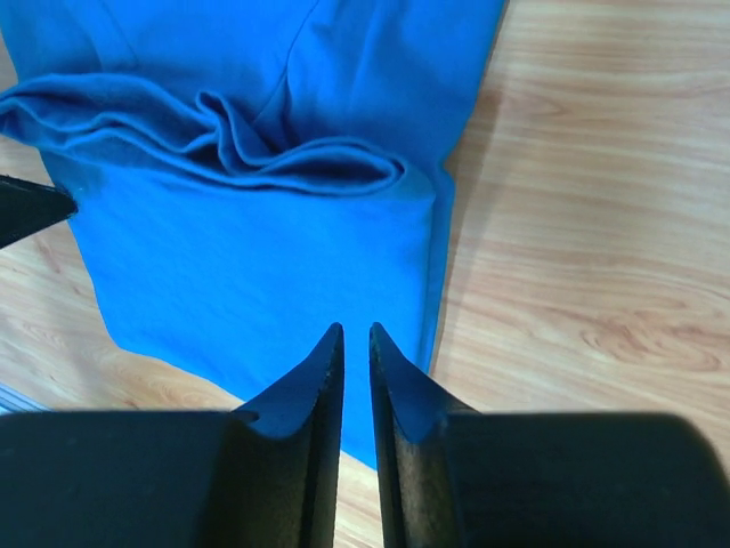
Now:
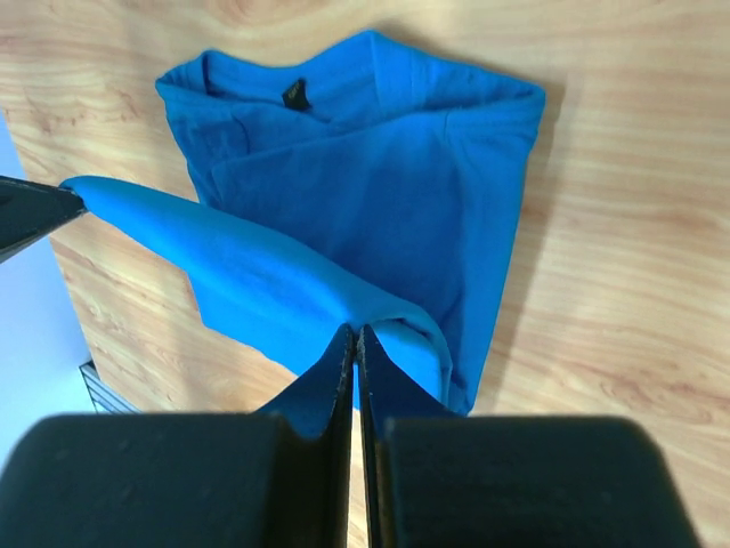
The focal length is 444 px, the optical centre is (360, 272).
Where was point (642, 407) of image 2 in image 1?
[634, 357]
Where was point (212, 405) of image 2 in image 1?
[105, 384]
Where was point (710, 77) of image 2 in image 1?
out of view
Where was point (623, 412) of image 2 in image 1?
[607, 364]
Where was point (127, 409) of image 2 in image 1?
[7, 394]
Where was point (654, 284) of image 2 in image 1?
[669, 196]
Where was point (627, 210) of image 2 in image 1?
[644, 85]
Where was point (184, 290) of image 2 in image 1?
[35, 249]
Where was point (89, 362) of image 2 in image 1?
out of view
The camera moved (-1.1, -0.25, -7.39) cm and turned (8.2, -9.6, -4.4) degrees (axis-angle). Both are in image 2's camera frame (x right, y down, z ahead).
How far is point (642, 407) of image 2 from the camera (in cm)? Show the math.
Same point in image 1: (634, 357)
Lens distortion: small
Without the rotation = (634, 357) rotated by (-8.2, 9.6, 4.4) degrees = (755, 470)
Shift in x = 755 - 642 = 113 px
Pixels from centre = 755 - 360 = 395 px
Depth = (focal length · move right - pixels from centre · move ahead) / shift = (444 · (-1.1) - 395 · (-7.39)) / 113 = (-488.4 - (-2919.05)) / 113 = 2430.65 / 113 = 21.5 cm
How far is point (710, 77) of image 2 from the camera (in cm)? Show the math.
Same point in image 1: out of view, so can't triangulate
Depth by eye ≈ 15.6 cm
